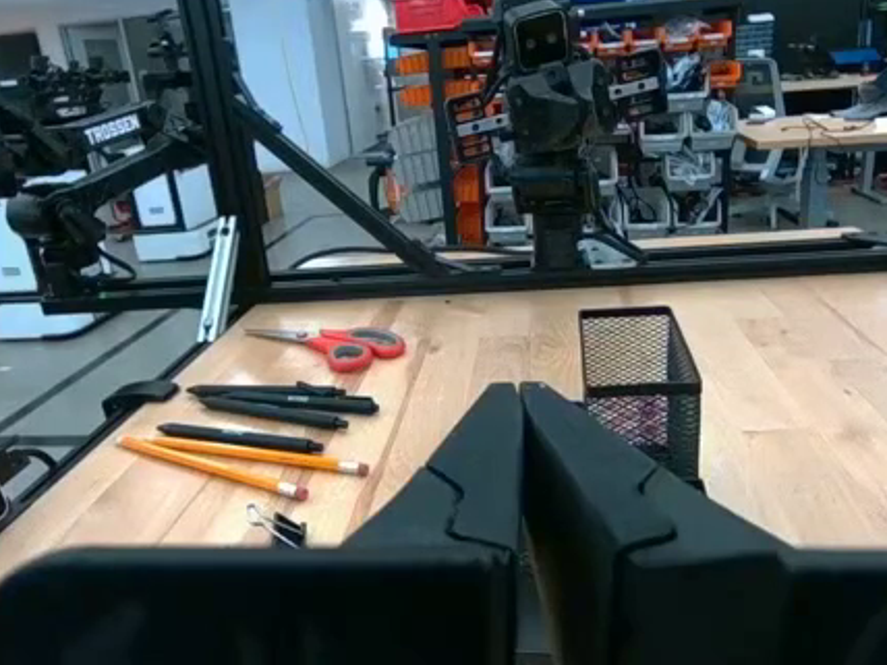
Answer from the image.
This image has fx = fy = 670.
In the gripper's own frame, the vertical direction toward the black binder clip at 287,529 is down.
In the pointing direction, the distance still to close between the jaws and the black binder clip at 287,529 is 214 mm.
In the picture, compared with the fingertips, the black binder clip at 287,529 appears lower.
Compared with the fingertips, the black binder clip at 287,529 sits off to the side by 104 mm to the left.
